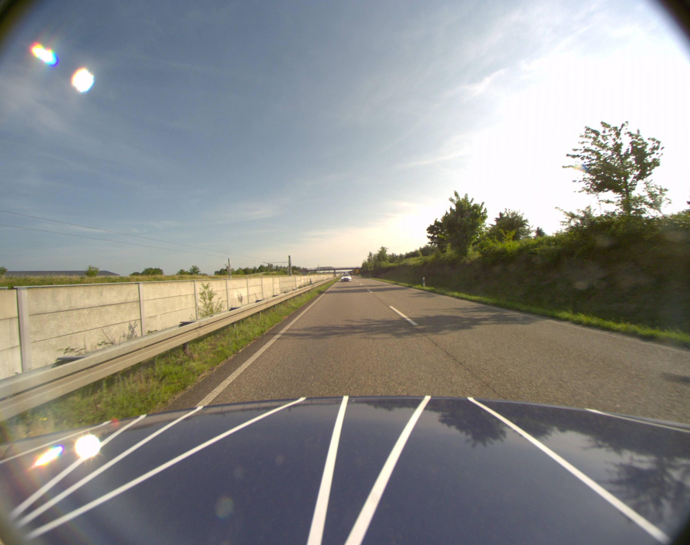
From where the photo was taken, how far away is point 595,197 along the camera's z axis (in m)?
10.8

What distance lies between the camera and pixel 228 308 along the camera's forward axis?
77.5ft

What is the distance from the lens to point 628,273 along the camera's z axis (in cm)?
890

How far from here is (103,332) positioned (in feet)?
38.2

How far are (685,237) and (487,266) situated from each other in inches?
397

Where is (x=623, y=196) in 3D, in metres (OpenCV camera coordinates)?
(10.92, -3.09, 9.57)

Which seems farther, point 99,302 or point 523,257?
point 523,257

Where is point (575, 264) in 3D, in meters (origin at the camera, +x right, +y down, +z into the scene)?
(10.66, -0.49, 11.27)

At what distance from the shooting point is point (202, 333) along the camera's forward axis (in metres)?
4.69

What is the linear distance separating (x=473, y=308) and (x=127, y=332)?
1718 cm

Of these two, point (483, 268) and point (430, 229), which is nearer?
point (483, 268)

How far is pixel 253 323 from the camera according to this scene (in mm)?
6980

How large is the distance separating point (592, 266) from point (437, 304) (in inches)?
269

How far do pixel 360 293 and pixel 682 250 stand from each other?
15.1 metres

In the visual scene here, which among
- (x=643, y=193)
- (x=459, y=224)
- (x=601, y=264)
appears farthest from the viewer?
(x=459, y=224)

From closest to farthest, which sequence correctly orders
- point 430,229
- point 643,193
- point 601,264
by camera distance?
point 643,193, point 601,264, point 430,229

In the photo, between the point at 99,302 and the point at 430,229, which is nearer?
the point at 99,302

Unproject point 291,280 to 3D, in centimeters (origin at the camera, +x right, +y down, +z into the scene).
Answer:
(-1034, 97, 4592)

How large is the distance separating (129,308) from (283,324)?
1066cm

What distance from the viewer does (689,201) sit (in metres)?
35.7

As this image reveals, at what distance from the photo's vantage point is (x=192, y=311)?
18245 millimetres

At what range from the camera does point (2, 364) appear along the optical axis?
26.1ft

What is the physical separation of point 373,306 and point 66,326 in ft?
43.0
